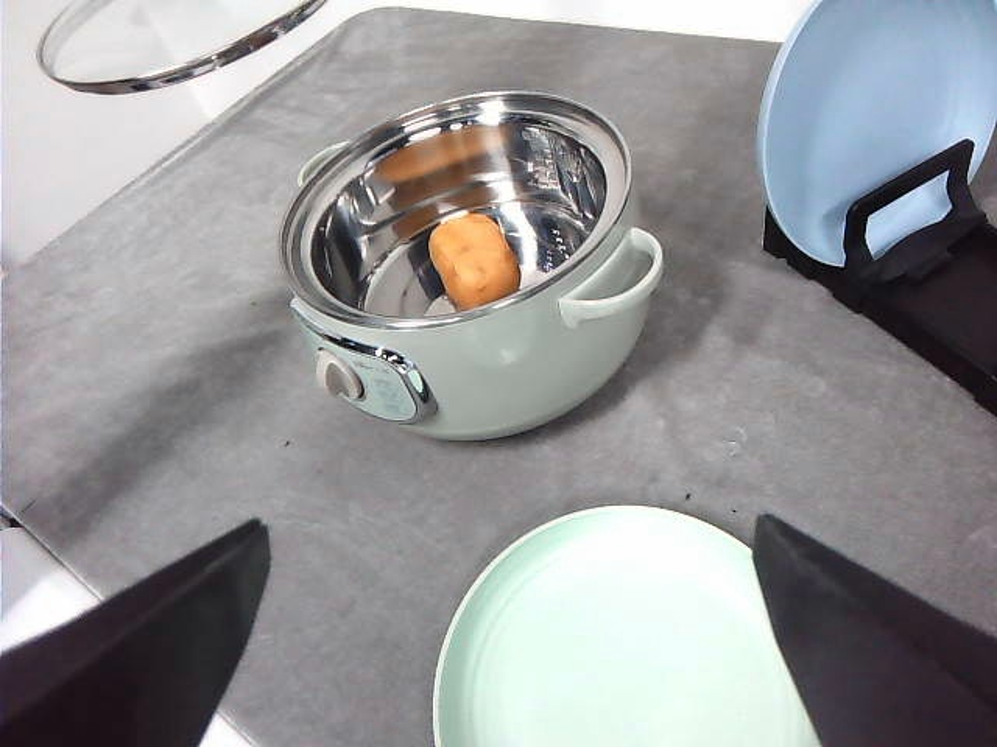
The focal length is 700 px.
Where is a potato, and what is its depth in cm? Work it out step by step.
Pixel: (475, 259)
Edges: (439, 274), (508, 244)
Size in pixels = √((508 − 439)² + (274 − 244)²) = 75 px
True size ≈ 5.3 cm
Distance = focal length × true size ÷ size in pixels = 700 × 5.3 ÷ 75 = 49.5 cm
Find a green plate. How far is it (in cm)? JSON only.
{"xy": [623, 638], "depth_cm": 38.6}
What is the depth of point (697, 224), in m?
0.594
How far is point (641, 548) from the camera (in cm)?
41.2
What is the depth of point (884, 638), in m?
0.086
